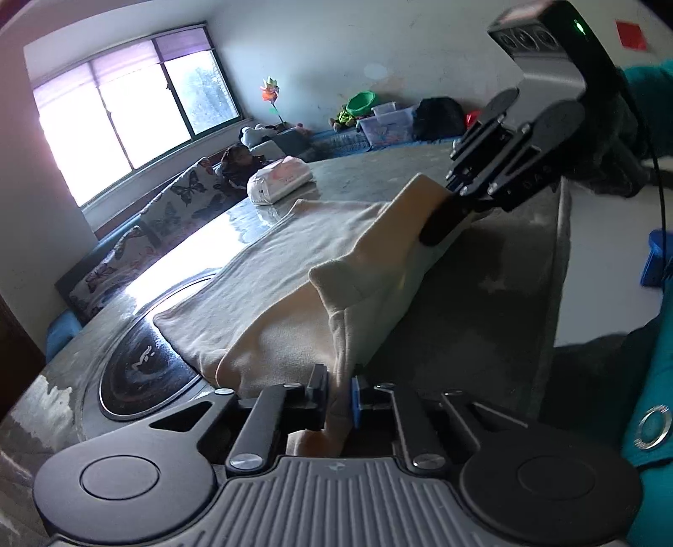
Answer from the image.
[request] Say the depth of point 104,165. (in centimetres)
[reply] That's 194.6 centimetres.
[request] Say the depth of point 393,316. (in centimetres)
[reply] That's 18.4 centimetres.
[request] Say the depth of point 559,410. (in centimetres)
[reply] That's 12.2 centimetres.
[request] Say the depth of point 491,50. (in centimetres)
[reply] That's 136.9 centimetres.
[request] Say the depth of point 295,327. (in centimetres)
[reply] That's 20.9 centimetres.
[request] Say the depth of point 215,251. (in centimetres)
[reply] That's 48.5 centimetres.
